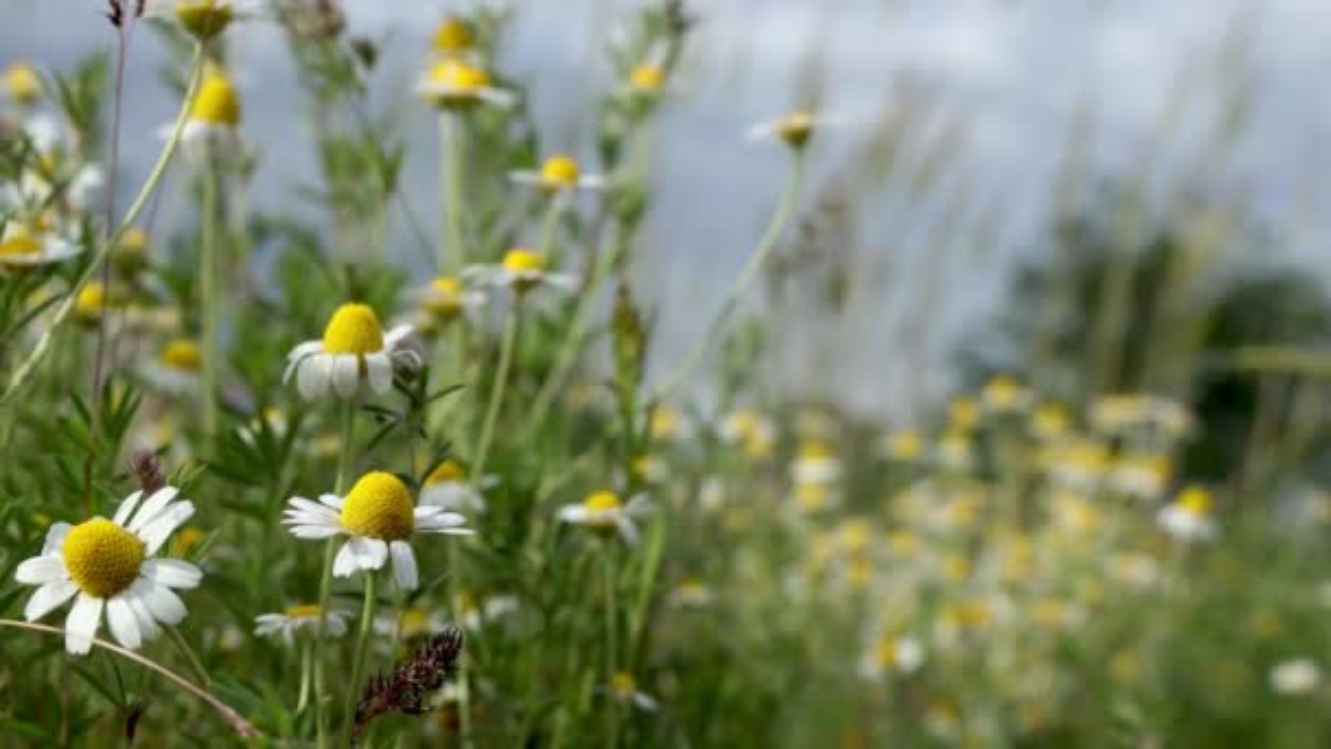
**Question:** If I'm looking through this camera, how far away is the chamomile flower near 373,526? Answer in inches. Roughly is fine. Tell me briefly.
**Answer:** About 11in.

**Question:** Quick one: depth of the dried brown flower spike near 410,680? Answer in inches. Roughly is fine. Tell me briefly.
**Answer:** 10in from the camera.

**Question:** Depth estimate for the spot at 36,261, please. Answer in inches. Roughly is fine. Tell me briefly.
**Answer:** Roughly 13in.

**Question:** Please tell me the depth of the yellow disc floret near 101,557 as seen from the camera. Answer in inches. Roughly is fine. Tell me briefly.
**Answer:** Around 10in.

